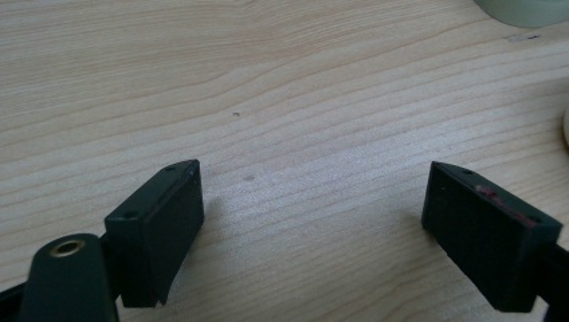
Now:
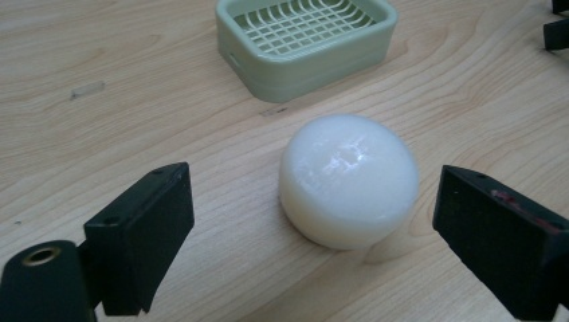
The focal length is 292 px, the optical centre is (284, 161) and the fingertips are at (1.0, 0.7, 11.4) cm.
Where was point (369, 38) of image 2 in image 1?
out of view
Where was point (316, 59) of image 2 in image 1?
out of view
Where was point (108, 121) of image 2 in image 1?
[317, 23]
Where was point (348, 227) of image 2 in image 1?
out of view
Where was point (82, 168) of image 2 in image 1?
[296, 68]
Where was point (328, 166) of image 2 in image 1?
out of view
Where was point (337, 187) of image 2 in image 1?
out of view
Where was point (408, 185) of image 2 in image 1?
out of view
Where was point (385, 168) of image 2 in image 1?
out of view
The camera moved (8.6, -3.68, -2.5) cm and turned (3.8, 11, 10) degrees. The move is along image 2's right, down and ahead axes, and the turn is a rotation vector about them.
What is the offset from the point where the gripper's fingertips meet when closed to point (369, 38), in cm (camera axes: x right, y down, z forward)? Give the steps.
Same point in image 1: out of view, so can't triangulate
Estimated depth ≈ 20.4 cm
Right of the camera = (x − centre x) × depth ÷ focal length = (369 − 284) × 20.4 ÷ 292 = 5.9 cm
Down from the camera = (y − centre y) × depth ÷ focal length = (38 − 161) × 20.4 ÷ 292 = -8.6 cm
From the fingertips = (right, down, depth) − fingertips = (5.9, -8.6, 20.4) − (1.0, 0.7, 11.4) = (4.9, -9.3, 9.0) cm
Between the fingers? no
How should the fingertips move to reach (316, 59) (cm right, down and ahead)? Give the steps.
Same point in image 1: out of view, so can't triangulate
Estimated depth ≈ 19.1 cm
Right of the camera = (x − centre x) × depth ÷ focal length = (316 − 284) × 19.1 ÷ 292 = 2.1 cm
Down from the camera = (y − centre y) × depth ÷ focal length = (59 − 161) × 19.1 ÷ 292 = -6.7 cm
From the fingertips = (right, down, depth) − fingertips = (2.1, -6.7, 19.1) − (1.0, 0.7, 11.4) = (1.1, -7.4, 7.7) cm
Between the fingers? no
